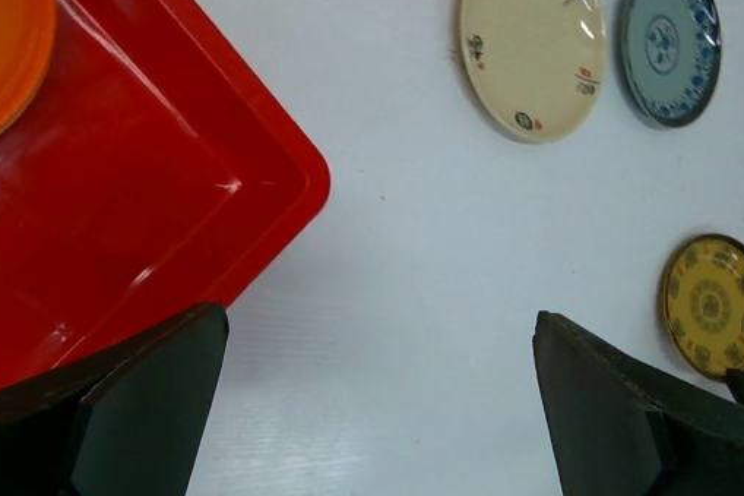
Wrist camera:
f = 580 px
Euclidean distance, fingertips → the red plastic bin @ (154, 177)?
Measured from the fingertips, the red plastic bin @ (154, 177) is 20.3 centimetres away.

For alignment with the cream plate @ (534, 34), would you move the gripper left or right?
Aligning the TCP with the cream plate @ (534, 34) requires a shift to the right.

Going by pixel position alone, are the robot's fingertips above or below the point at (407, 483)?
The robot's fingertips appear above the point at (407, 483) in the photo.

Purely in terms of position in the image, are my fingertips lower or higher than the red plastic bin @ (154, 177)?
In the image, the fingertips appear lower than the red plastic bin @ (154, 177).

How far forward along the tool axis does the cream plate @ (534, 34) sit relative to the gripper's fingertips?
Depth-wise, along the approach, the cream plate @ (534, 34) lies in front of the fingers by 32.9 centimetres.

